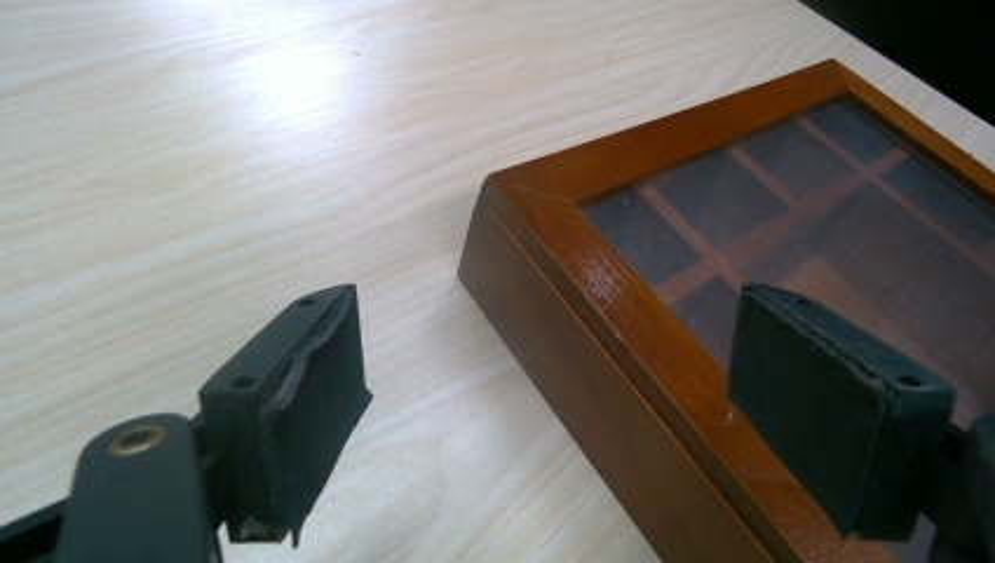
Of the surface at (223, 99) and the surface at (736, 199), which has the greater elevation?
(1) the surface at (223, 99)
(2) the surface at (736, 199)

2

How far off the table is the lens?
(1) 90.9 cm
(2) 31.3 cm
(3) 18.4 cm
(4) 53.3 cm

3

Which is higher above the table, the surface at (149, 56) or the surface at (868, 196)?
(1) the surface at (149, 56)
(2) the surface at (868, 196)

2

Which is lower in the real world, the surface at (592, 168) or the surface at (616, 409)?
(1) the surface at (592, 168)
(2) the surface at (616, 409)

2

